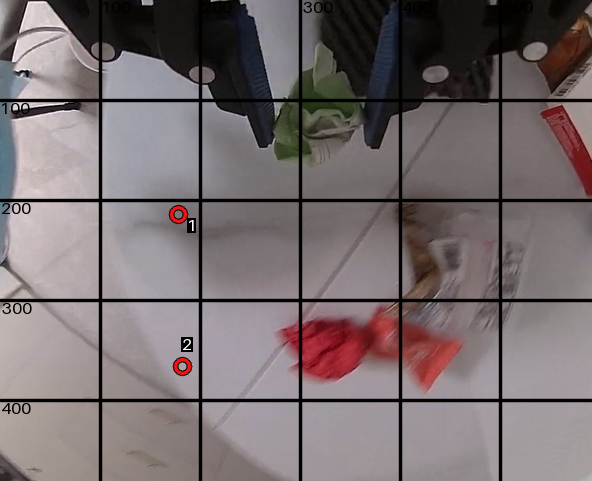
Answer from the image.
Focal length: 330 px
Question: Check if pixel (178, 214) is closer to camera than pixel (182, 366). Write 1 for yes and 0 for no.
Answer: 1

